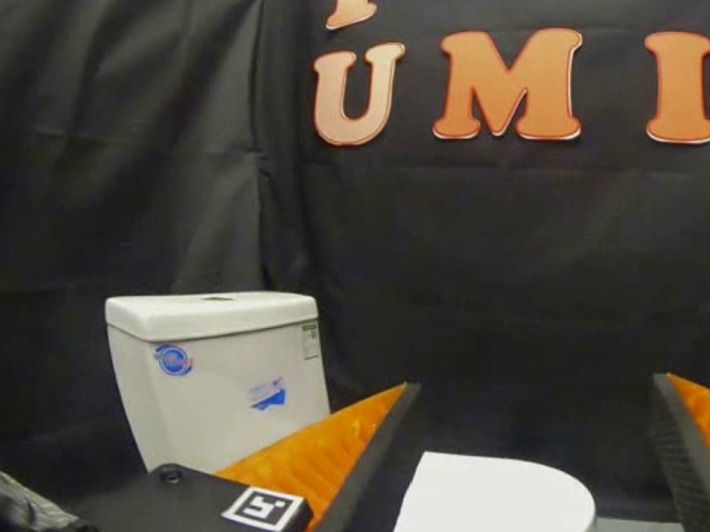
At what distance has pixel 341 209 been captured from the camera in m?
1.550

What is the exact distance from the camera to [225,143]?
1.683 m

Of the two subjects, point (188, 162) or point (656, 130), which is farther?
point (188, 162)

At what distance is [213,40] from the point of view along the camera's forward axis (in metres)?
1.577

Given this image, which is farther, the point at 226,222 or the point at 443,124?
the point at 226,222

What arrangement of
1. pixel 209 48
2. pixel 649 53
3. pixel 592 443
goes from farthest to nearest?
pixel 209 48 → pixel 592 443 → pixel 649 53

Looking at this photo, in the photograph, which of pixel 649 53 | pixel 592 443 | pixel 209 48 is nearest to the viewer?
pixel 649 53

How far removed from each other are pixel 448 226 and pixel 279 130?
804 millimetres

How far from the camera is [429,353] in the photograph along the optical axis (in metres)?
1.426

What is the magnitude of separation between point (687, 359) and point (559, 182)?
2.117 ft

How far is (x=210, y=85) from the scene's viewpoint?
1.618 meters

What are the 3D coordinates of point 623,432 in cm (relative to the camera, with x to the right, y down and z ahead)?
(68.4, 57.8, 109.5)

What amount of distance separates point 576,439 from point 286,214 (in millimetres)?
1280

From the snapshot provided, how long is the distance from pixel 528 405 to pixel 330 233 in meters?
0.880

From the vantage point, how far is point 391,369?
1529mm

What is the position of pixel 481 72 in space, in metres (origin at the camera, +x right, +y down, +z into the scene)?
(0.338, -0.637, 1.204)

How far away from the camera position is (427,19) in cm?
130.7

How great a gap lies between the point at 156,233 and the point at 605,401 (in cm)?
148.8

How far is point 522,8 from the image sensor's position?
1.108 metres

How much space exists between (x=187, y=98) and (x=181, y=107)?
1.83 inches

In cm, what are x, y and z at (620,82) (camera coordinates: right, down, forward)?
(65.9, -54.2, 97.2)

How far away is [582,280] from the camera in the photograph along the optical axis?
3.632 feet

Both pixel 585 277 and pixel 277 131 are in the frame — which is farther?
pixel 277 131
